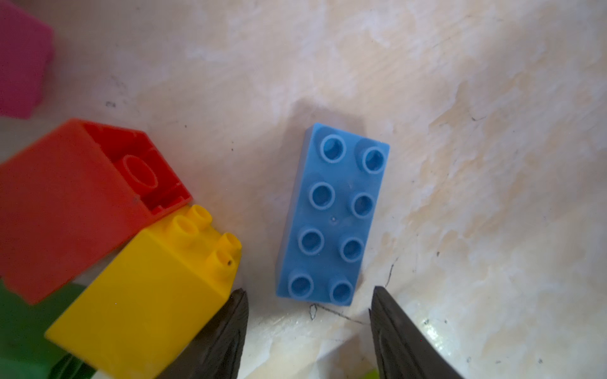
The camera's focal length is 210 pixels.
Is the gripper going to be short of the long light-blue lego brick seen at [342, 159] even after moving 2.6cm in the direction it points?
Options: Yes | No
No
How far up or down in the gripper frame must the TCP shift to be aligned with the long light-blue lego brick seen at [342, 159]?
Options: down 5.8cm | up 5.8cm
up 5.8cm
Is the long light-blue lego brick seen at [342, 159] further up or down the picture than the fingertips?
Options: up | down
up
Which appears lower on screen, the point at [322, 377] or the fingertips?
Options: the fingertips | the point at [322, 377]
the point at [322, 377]
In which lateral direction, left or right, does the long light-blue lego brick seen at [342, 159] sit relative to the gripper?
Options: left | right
right
